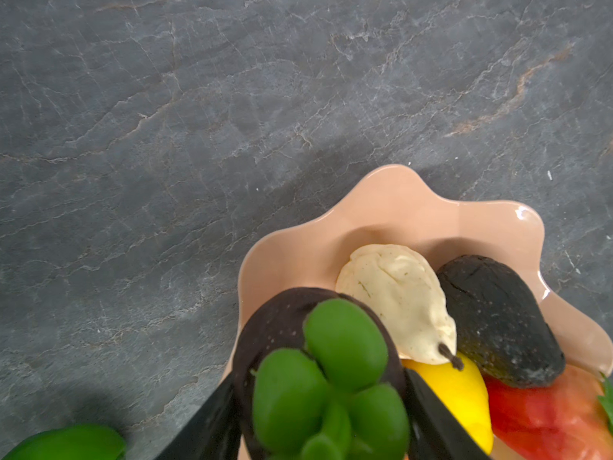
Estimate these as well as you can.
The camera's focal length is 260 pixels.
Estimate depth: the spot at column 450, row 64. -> 0.242m
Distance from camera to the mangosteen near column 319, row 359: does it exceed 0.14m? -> no
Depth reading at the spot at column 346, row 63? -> 0.237m
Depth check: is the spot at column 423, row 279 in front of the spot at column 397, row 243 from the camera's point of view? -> yes
